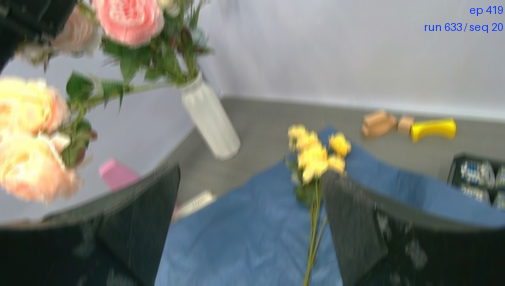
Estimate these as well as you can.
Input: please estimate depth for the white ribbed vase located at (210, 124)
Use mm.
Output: 639 mm
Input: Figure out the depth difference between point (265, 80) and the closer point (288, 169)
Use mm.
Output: 205 mm
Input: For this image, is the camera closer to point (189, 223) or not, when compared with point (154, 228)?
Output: no
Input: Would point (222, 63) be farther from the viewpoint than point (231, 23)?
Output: yes
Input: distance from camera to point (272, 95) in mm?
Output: 844 mm
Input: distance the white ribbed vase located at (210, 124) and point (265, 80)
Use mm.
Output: 276 mm
